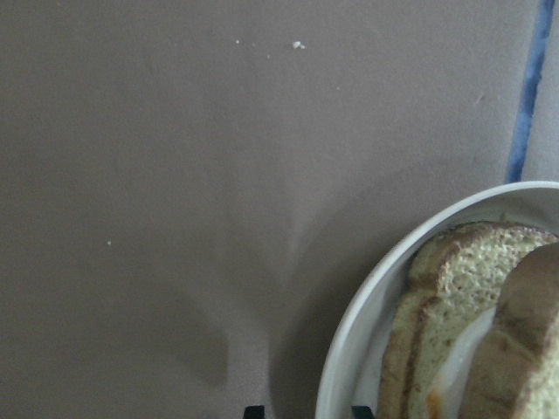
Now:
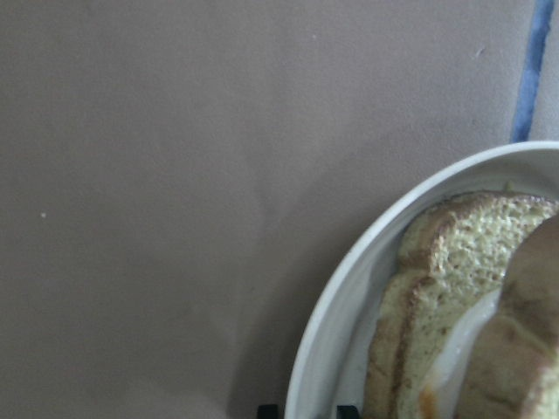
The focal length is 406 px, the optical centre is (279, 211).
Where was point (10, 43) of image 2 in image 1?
[85, 97]
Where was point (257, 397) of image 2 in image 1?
[285, 400]
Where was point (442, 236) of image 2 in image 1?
[448, 262]
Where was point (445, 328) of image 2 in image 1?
[449, 340]
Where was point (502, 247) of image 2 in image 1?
[499, 271]
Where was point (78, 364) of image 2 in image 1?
[134, 371]
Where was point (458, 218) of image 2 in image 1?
[461, 247]
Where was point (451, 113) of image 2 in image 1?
[454, 151]
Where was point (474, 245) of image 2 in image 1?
[475, 270]
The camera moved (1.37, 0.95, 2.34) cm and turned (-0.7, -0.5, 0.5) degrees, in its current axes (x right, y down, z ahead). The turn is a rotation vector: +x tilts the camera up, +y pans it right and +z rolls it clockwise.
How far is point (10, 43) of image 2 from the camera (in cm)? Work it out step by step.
Same point in image 1: (85, 97)
Lens distortion: small
With the camera's turn undone = (85, 97) rotated by (0.7, 0.5, -0.5) degrees = (88, 94)
Disparity in x = 88 - 10 = 78 px
Pixels from centre = 88 - 279 = -191 px
Depth = (focal length * move right - pixels from centre * move ahead) / disparity = (406 * 1.37 - (-191) * 2.34) / 78 = (556.22 - (-446.94)) / 78 = 1003.16 / 78 = 12.9 cm
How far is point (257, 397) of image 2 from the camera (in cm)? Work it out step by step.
Same point in image 1: (285, 400)
Lens distortion: small
With the camera's turn undone = (285, 400) rotated by (0.7, 0.5, -0.5) degrees = (290, 394)
Disparity in x = 290 - 257 = 33 px
Pixels from centre = 290 - 279 = 11 px
Depth = (focal length * move right - pixels from centre * move ahead) / disparity = (406 * 1.37 - 11 * 2.34) / 33 = (556.22 - 25.74) / 33 = 530.48 / 33 = 16.1 cm
